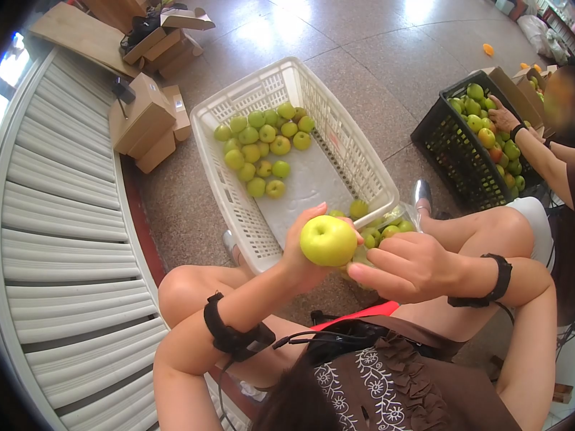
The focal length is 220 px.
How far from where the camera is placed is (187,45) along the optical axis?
89.8 centimetres

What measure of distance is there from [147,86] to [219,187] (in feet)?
2.122

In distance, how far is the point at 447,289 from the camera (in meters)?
0.176

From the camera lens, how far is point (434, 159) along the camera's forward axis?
0.672 m

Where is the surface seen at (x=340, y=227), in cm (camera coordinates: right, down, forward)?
(5.1, 1.2, 20.9)

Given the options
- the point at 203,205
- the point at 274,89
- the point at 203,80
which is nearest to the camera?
the point at 274,89

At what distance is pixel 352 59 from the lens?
80.5 centimetres

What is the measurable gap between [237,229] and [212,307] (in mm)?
278

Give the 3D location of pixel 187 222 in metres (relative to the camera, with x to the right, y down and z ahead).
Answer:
(-0.405, 0.031, 0.828)

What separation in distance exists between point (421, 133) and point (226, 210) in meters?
0.699

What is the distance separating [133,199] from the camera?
922 millimetres

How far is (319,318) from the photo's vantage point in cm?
69.5

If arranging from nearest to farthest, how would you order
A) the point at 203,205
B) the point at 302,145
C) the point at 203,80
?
the point at 302,145 < the point at 203,205 < the point at 203,80

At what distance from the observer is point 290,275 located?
0.771ft

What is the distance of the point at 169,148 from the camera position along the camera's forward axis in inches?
32.21

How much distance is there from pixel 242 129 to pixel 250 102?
97 mm

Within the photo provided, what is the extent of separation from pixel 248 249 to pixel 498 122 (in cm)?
83.7

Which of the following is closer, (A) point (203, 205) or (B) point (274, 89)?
(B) point (274, 89)

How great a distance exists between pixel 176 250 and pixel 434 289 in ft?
2.898

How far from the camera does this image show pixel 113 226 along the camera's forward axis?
61.0 centimetres

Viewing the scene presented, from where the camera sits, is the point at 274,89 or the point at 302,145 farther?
the point at 302,145

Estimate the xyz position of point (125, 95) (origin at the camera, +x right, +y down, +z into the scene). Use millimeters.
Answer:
(-694, -484, 627)

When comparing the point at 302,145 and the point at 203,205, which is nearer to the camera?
the point at 302,145
